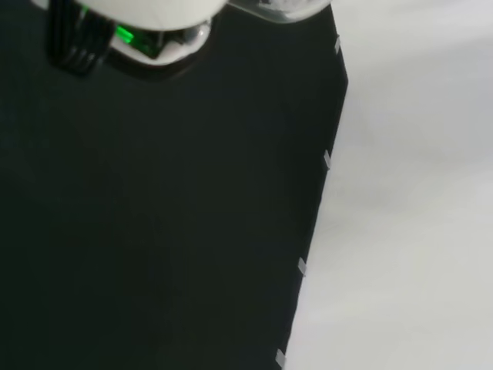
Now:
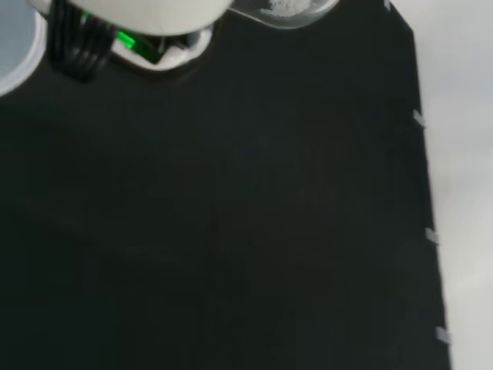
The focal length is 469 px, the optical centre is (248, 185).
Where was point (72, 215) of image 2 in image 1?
out of view
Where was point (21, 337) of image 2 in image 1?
out of view
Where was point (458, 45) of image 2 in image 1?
[381, 110]
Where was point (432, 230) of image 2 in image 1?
[304, 261]
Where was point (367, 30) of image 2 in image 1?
[315, 62]
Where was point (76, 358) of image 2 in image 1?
out of view
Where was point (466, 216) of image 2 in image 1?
[336, 259]
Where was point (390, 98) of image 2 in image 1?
[312, 131]
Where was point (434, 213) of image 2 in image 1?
[310, 247]
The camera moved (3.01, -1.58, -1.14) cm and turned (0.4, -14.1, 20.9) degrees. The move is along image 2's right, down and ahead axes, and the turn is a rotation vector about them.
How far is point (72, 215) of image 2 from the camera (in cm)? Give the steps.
Same point in image 1: out of view, so can't triangulate
Depth ≈ 34.8 cm
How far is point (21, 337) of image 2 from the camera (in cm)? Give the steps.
Same point in image 1: out of view, so can't triangulate
Depth ≈ 30.0 cm
